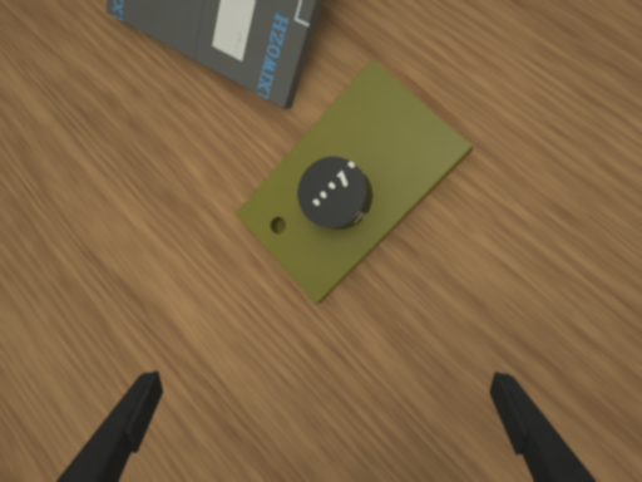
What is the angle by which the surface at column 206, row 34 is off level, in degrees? 24 degrees
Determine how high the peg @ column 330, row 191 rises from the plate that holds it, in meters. 0.016 meters
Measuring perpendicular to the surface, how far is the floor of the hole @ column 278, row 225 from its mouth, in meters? 0.008 meters
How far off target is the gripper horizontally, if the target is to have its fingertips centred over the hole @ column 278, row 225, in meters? 0.075 meters
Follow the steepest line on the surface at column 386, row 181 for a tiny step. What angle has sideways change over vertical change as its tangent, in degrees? 90 degrees
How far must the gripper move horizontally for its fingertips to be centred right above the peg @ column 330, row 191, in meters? 0.065 meters
